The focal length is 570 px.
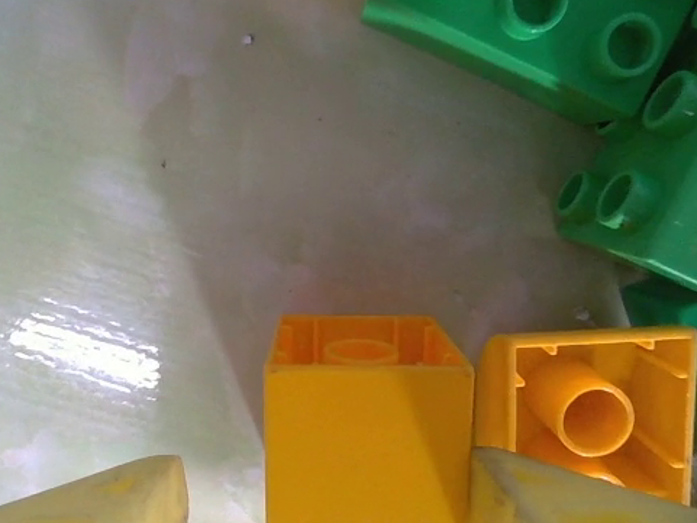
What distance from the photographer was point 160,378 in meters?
0.116

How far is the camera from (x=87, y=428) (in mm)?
117

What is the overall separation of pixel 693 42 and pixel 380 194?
0.056 m

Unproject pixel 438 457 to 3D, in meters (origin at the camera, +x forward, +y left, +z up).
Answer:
(0.089, -0.014, -0.030)

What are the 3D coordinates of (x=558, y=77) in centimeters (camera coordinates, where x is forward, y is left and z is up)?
(9.1, -3.3, 2.9)

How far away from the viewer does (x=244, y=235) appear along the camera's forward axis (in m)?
0.112

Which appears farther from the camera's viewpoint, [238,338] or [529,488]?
[238,338]

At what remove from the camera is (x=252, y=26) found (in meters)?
0.106

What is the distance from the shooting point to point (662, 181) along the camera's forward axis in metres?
0.087

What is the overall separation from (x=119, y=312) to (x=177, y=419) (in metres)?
0.026

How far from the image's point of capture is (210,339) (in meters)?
0.115

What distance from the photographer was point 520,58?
0.295ft

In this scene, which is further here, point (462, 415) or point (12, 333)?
point (12, 333)

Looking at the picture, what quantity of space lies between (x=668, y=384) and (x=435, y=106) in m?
0.064

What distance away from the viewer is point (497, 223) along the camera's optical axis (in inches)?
4.50

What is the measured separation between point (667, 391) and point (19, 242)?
12.4cm

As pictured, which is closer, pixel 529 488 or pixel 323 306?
pixel 529 488

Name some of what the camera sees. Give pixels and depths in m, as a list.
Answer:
- orange-yellow brick (367, 468): 0.088 m
